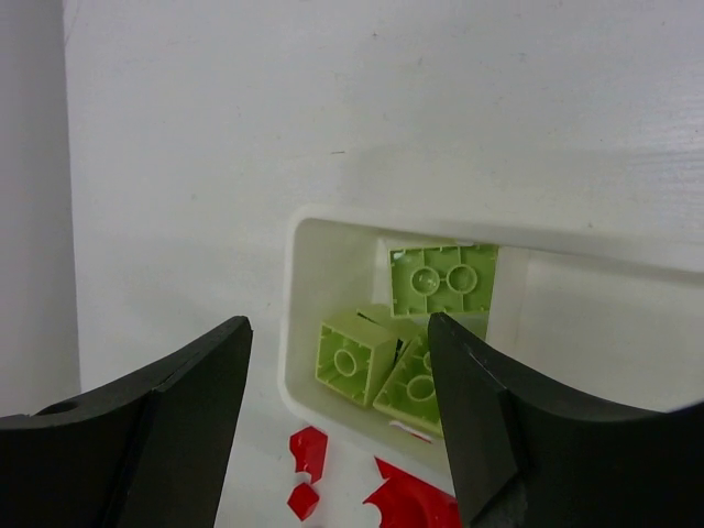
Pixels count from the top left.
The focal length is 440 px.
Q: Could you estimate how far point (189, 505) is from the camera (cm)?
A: Around 9.4 cm.
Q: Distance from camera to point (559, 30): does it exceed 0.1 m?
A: yep
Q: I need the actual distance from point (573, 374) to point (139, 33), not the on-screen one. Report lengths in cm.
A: It comes to 42.9 cm.
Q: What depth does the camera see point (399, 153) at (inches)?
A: Somewhere near 9.0 in.
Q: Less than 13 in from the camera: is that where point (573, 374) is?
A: yep
